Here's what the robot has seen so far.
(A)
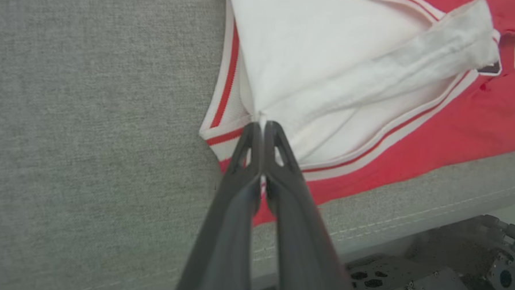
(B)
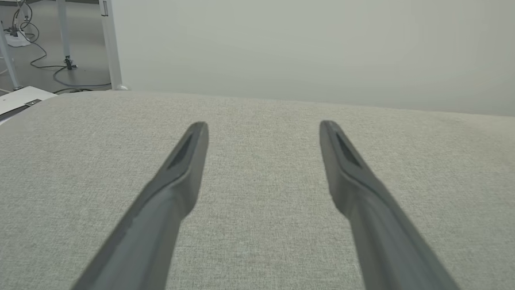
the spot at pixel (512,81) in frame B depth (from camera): 64.5 centimetres
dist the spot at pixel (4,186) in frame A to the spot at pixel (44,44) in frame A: 6.0 centimetres
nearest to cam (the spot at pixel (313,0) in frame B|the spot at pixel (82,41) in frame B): the spot at pixel (313,0) in frame B
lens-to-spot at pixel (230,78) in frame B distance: 65.6 centimetres
